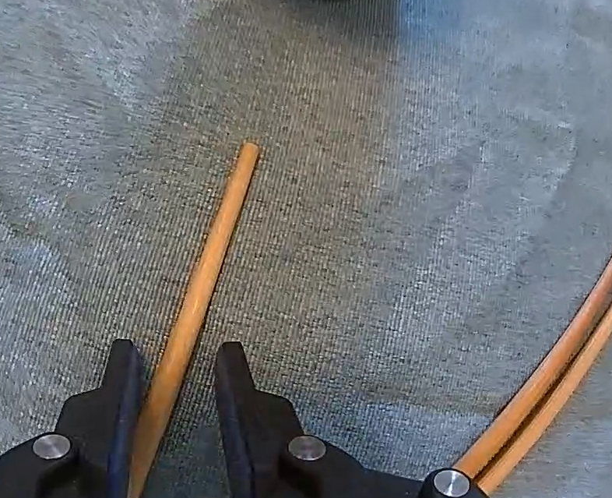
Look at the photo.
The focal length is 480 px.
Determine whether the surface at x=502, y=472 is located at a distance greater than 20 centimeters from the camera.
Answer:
No
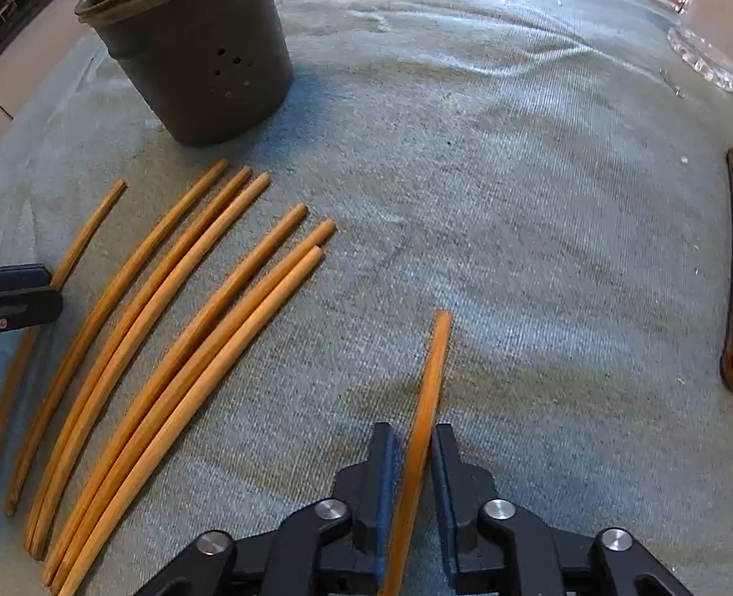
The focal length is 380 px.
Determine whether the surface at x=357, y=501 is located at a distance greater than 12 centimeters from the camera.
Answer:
No
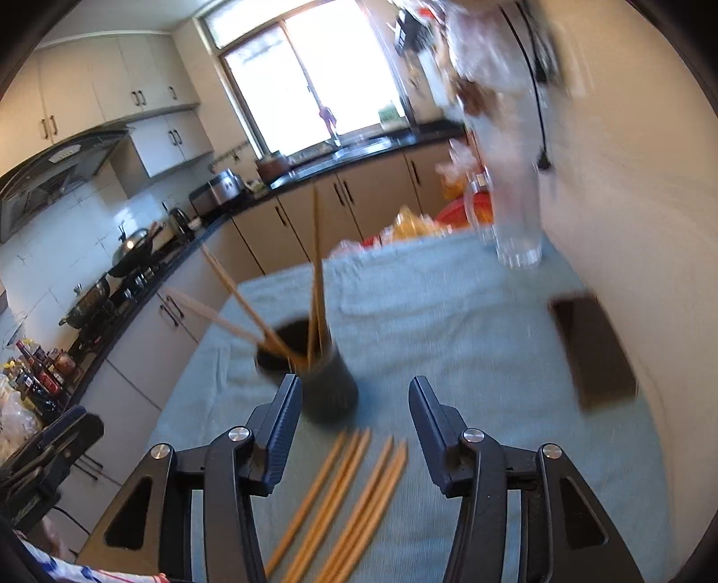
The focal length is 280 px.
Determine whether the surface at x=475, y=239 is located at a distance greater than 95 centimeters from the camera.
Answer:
No
